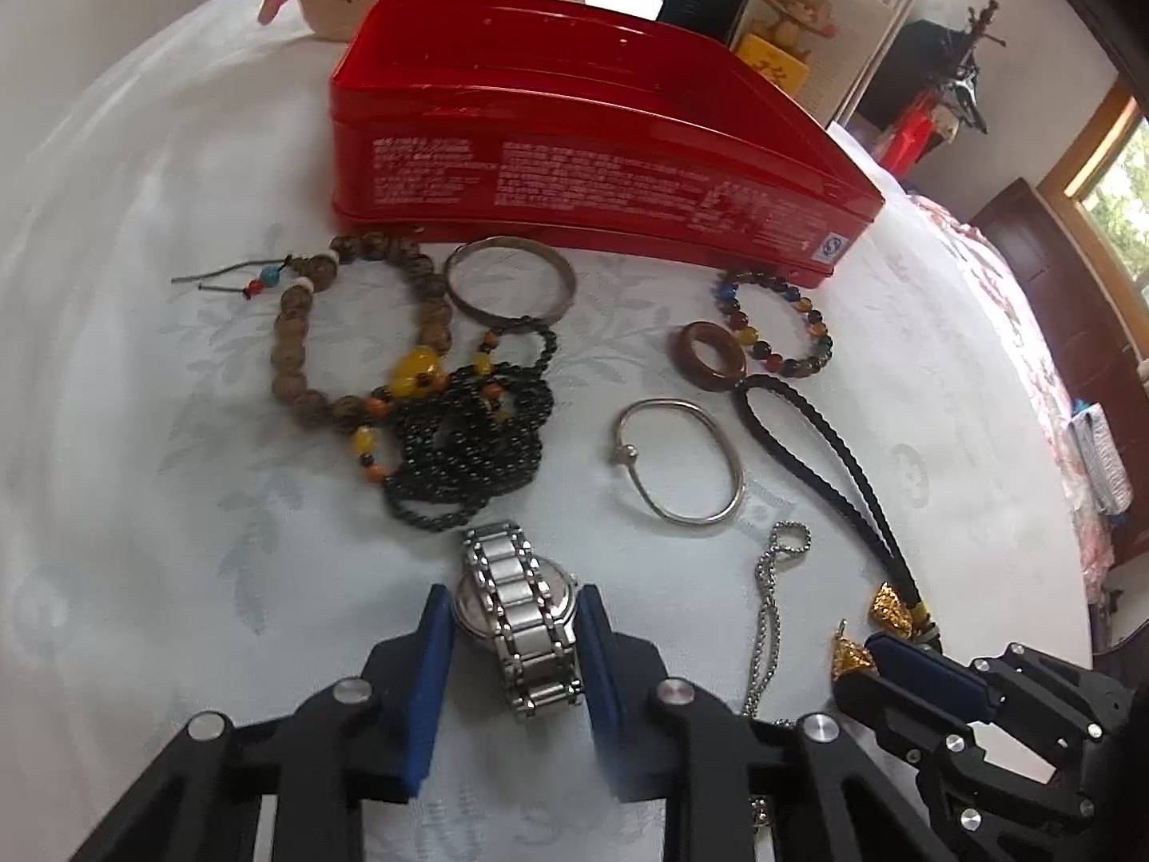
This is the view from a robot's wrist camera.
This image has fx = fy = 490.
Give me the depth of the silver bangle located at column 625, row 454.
5.5in

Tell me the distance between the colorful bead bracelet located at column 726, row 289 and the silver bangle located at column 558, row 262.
3.0in

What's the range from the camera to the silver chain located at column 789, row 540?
5.8in

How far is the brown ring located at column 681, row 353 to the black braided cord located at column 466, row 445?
3.5in

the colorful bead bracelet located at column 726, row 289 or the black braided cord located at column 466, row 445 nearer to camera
the black braided cord

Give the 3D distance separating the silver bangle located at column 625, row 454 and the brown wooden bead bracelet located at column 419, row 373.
2.5in

